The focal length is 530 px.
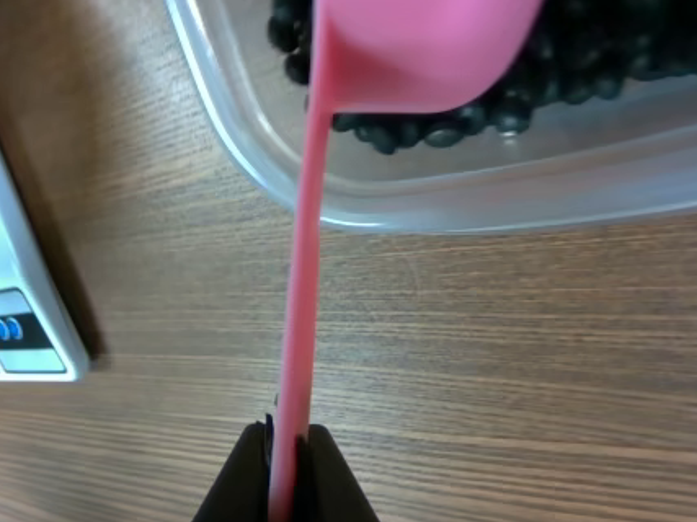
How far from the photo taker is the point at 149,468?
30.7cm

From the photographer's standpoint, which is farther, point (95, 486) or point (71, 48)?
point (95, 486)

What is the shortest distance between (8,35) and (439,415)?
0.838 feet

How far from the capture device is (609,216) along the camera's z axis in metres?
0.101

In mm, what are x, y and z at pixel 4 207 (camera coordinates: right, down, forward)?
(-174, -27, 248)

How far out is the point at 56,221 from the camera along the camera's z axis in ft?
0.858

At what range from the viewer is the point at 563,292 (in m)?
0.176

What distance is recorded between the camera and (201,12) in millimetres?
113

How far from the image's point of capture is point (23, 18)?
8.77 inches

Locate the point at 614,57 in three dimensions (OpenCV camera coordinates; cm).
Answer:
(5.8, -4.5, 12.3)

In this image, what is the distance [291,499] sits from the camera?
71mm

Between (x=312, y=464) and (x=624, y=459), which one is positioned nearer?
(x=312, y=464)

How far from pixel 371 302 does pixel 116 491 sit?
24.7cm

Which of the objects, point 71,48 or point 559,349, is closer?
point 559,349

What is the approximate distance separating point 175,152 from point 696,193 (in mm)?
182

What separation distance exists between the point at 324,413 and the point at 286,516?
0.554 ft

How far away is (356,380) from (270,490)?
0.152m

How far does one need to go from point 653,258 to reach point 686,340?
27mm

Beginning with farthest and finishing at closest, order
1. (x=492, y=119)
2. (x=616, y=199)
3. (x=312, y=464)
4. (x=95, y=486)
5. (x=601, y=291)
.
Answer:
(x=95, y=486), (x=601, y=291), (x=492, y=119), (x=616, y=199), (x=312, y=464)

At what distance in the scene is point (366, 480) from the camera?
9.40 inches

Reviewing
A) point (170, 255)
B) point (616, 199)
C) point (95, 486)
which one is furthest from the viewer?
point (95, 486)

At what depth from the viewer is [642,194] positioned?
0.317 ft

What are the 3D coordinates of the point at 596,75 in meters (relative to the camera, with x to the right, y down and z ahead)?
(0.055, -0.042, 0.125)
